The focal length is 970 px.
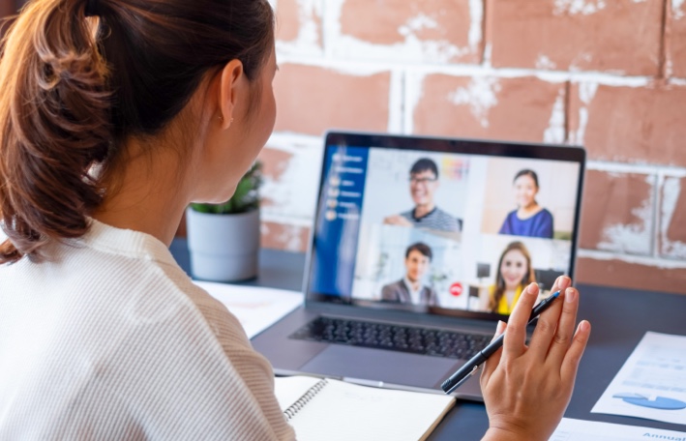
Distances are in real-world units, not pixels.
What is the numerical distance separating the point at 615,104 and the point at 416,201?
1.17 feet

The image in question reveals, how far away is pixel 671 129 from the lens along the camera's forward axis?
1444mm

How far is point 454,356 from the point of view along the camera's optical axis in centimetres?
120

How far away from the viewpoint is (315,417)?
1.02m

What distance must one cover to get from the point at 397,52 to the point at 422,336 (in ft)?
1.76

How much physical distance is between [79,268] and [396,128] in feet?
2.98

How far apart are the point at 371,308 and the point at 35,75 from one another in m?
0.67

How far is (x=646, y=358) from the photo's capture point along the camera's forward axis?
1.19 metres

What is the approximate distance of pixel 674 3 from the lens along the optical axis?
1.41m

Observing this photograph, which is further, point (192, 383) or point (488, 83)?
point (488, 83)

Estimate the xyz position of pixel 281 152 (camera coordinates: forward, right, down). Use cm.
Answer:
(171, -11, -12)

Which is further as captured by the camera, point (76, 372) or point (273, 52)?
point (273, 52)

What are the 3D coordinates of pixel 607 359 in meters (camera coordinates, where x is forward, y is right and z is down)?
(1.19, 0.32, 0.17)

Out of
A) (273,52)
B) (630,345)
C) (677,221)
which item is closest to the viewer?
(273,52)

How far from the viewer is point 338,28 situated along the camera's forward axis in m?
1.62

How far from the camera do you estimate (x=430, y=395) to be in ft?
3.55

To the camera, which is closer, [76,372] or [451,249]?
[76,372]

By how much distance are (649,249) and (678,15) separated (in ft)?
1.17

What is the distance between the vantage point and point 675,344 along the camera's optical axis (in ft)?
4.04

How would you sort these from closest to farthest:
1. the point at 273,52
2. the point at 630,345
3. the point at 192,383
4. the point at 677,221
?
the point at 192,383, the point at 273,52, the point at 630,345, the point at 677,221

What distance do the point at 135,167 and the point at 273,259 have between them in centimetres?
79

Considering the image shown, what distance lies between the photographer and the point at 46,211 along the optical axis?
2.64ft

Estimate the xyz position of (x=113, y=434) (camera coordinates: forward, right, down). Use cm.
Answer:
(76, -18, 17)
